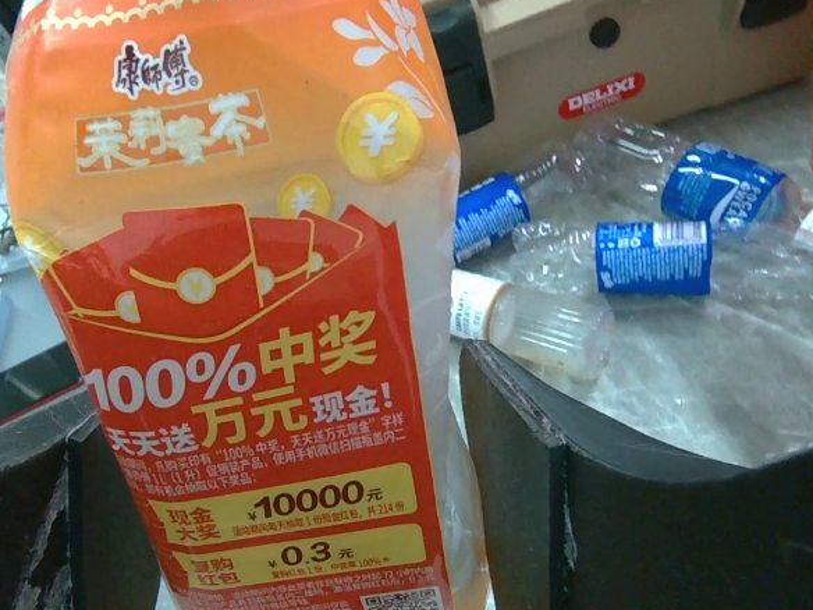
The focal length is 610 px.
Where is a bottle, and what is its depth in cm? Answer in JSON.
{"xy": [621, 258], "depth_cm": 43.7}
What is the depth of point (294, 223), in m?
0.075
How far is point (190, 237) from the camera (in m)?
0.074
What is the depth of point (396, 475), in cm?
9.2
